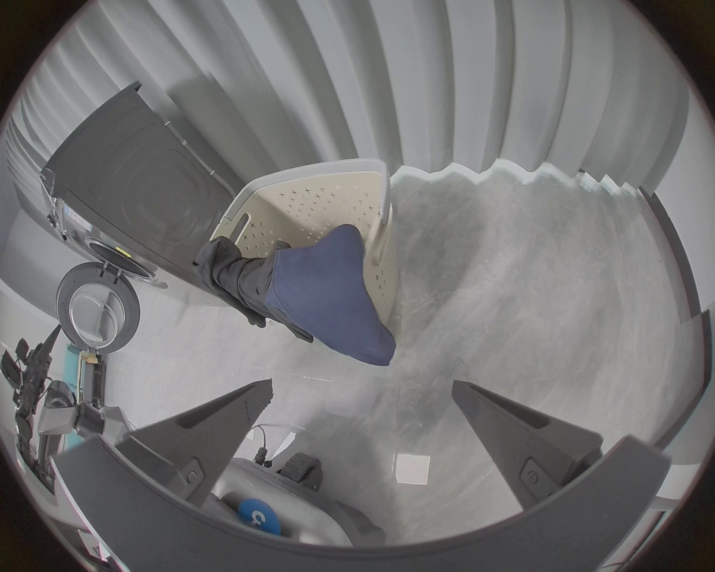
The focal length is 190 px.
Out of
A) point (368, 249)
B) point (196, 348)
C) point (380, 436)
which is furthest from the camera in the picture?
point (196, 348)

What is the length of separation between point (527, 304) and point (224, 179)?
44.41 inches

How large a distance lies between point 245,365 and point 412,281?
65.6cm

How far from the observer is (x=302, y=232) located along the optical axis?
1.902 ft

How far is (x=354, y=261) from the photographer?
0.207 meters

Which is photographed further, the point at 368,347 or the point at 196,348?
the point at 196,348

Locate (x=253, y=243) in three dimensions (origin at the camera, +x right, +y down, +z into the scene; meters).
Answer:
(-0.280, -0.111, 0.469)

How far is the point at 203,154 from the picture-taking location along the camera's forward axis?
52.8cm

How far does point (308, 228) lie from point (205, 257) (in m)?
0.314

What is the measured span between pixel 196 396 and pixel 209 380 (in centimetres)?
13.4

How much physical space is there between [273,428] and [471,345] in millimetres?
644

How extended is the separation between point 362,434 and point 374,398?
0.105m

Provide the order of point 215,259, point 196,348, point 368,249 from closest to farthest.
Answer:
point 368,249 < point 215,259 < point 196,348

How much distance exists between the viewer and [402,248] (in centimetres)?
63.1

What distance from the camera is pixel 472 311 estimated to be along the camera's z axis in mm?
485

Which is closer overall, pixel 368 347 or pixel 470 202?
pixel 368 347

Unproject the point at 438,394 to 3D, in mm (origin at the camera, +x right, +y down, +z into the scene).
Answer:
(199, 274, 427)

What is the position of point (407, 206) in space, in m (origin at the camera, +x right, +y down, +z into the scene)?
(0.187, -0.301, 0.702)

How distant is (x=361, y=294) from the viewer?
0.665 feet

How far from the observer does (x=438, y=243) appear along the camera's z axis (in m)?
0.601

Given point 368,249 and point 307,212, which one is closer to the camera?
point 368,249

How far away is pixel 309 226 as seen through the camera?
54.7 cm

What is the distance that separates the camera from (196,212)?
508 mm
